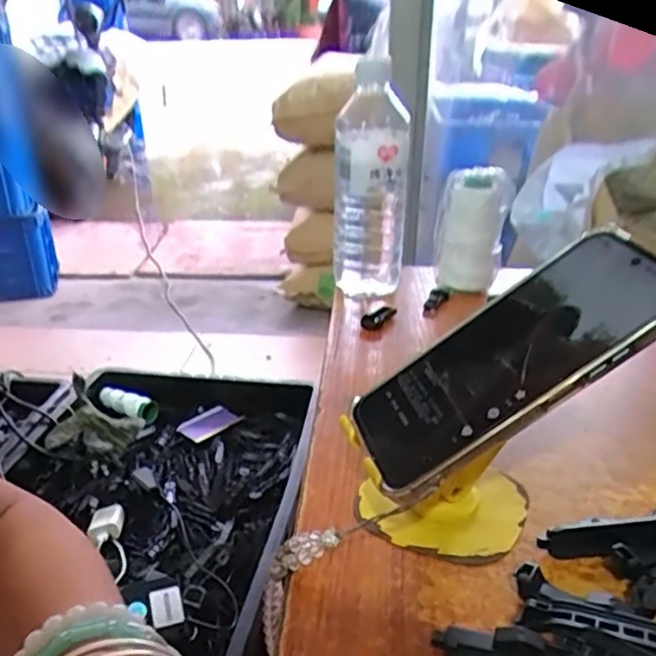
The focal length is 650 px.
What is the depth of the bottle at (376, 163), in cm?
61.7
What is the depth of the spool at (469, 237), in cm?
63.3
